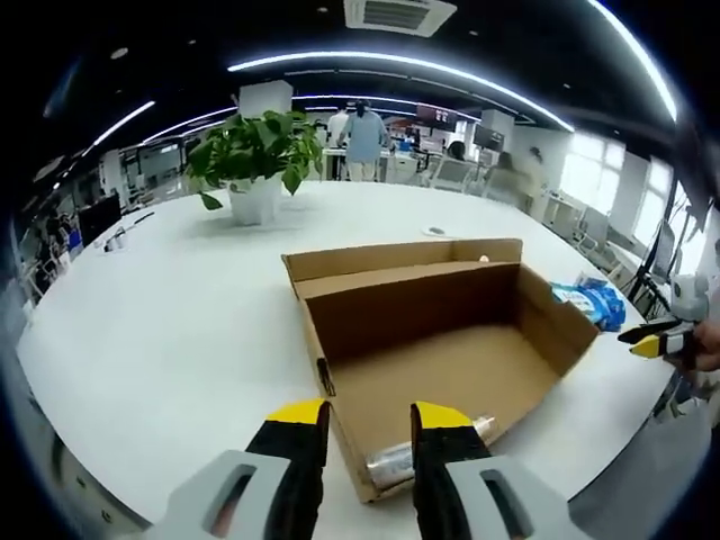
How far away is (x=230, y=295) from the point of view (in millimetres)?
319

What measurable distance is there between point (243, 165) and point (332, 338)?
424mm

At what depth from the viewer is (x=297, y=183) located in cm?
46.3

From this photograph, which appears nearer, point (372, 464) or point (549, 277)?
point (372, 464)

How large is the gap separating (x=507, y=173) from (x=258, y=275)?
3.12 meters

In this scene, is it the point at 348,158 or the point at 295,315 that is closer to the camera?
the point at 295,315

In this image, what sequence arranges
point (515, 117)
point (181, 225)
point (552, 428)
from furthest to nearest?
point (515, 117) > point (181, 225) > point (552, 428)

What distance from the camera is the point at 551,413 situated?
0.626ft

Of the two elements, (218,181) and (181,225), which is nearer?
(218,181)

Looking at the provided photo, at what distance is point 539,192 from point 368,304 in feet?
12.78

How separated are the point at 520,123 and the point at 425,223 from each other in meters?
5.64

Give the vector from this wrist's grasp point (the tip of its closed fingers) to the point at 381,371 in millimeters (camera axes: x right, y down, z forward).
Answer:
(15, 32, 114)

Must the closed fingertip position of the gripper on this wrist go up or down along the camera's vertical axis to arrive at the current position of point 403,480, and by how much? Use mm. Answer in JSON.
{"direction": "down", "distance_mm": 86}

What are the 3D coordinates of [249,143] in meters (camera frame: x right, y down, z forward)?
(-0.252, -0.311, 0.375)

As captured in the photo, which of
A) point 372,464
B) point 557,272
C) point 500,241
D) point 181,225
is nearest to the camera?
point 372,464

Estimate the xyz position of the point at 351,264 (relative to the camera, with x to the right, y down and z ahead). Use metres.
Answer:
(-0.028, -0.042, 0.359)

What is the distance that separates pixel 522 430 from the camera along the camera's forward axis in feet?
0.59

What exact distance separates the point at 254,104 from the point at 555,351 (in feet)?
19.43

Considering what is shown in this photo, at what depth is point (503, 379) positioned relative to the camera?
9.13 inches

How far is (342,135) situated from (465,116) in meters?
4.08

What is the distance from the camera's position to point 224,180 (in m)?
0.42

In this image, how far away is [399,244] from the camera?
38.2cm

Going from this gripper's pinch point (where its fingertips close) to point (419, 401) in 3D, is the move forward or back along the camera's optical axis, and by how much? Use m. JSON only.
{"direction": "forward", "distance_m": 0.088}

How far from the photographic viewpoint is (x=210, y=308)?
29.1cm

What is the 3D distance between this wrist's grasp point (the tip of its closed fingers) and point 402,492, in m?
0.11

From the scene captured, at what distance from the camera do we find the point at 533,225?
826 millimetres

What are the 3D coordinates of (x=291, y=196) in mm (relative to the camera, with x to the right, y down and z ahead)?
(-277, -341, 758)
